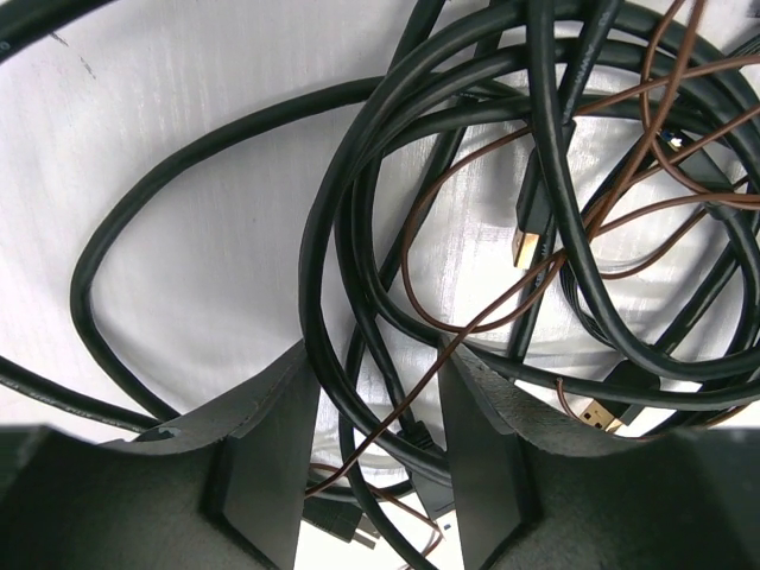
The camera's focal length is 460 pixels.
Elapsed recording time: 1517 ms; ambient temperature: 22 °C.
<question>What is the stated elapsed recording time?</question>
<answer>1517 ms</answer>
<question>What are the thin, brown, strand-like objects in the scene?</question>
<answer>Thin brown wires</answer>
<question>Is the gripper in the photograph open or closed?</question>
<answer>The gripper is open.</answer>
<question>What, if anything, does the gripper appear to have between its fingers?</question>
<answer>Black cables, not evidently gripped</answer>
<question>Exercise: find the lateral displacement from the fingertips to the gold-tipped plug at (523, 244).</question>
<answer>43 mm to the right</answer>
